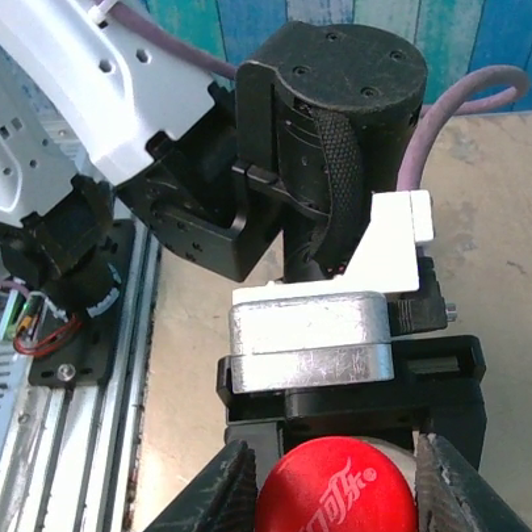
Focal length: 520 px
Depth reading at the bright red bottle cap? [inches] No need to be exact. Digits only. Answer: 3
